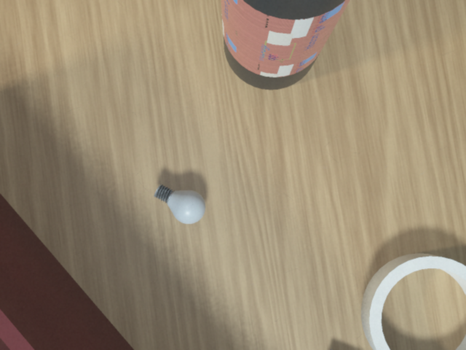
Which one is closer up, the bulb at x=183, y=203 or point x=315, y=49? Answer: point x=315, y=49
Let me know the depth of point x=47, y=185. Answer in centimeters. Number only. Answer: 39.2
Depth ordering question: point x=131, y=339 in front of point x=293, y=49 relative to the camera? Write 1 for yes and 0 for no. Answer: 0
Please tell me the depth of point x=45, y=252 as seen from the camera. Answer in centimeters. Number only. Answer: 37.9
Distance of point x=69, y=308 from the lens, in centimeters? Number only. Answer: 34.1
